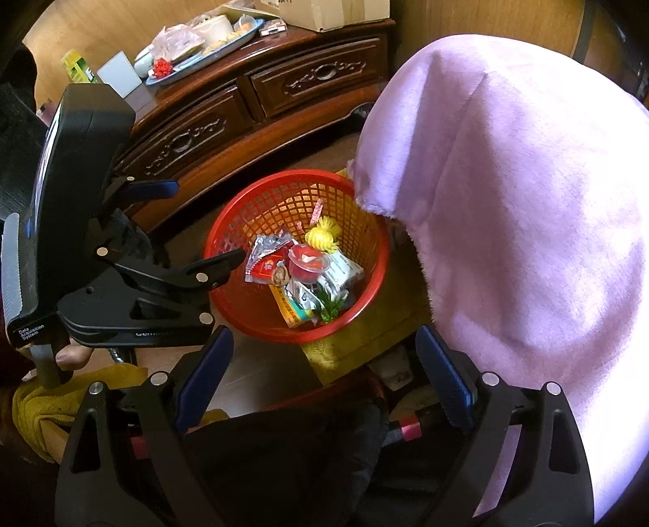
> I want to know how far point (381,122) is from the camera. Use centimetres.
19.5cm, roughly.
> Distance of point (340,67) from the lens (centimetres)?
It's about 44.7cm away.
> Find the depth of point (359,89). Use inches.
Its depth is about 20.9in.
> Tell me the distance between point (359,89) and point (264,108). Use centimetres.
The distance is about 25.8cm.
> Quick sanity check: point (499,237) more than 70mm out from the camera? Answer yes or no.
Yes.
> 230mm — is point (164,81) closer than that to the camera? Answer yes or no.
No.
